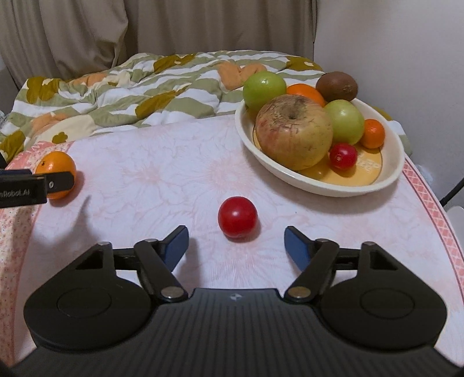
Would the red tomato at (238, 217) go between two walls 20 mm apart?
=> nope
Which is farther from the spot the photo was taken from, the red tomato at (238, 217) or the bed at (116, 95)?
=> bed
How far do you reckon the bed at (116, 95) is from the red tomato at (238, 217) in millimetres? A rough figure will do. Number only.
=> 814
